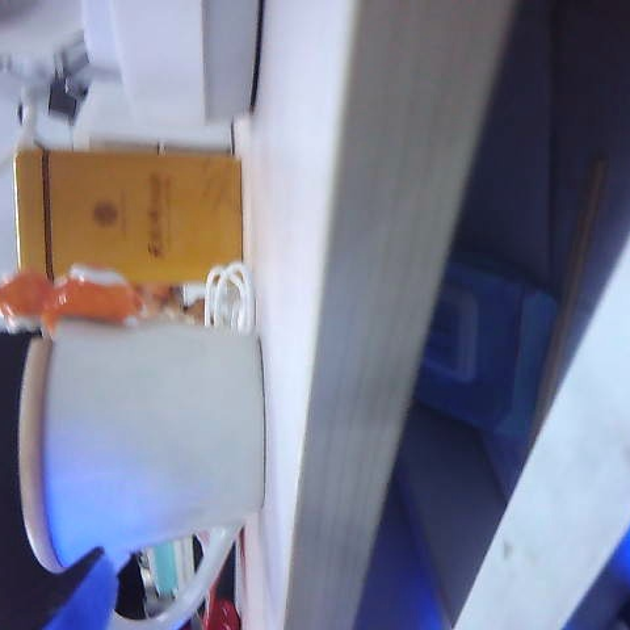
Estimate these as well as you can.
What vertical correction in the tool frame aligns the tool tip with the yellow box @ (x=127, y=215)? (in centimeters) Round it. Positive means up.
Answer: -6
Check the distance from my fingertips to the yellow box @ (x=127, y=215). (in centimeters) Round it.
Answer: 34
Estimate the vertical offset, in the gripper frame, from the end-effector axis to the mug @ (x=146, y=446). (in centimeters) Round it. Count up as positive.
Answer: -7
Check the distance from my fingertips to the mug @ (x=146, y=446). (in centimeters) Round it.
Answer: 14
